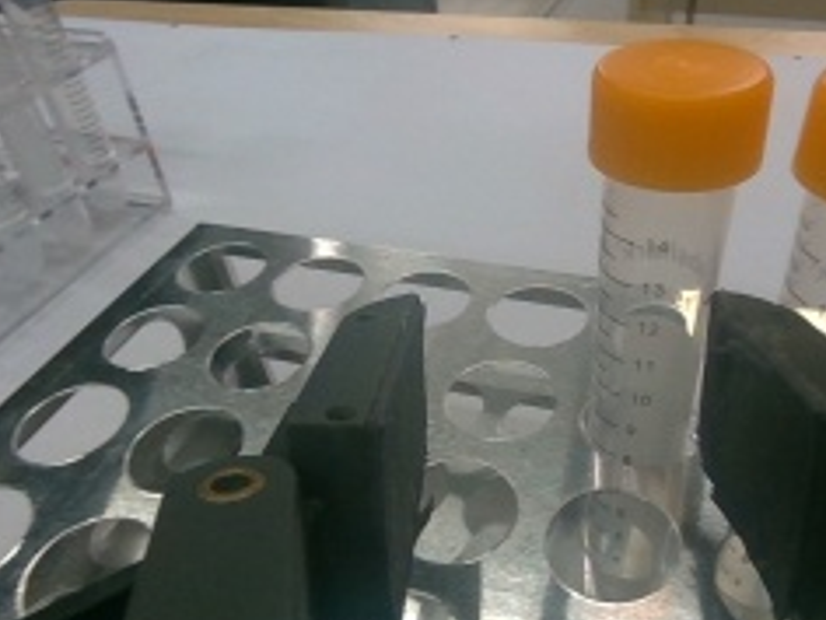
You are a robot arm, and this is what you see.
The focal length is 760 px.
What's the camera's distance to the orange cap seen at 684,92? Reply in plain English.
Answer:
Maybe 3.2 inches.
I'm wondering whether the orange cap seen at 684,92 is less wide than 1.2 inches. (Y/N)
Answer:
Y
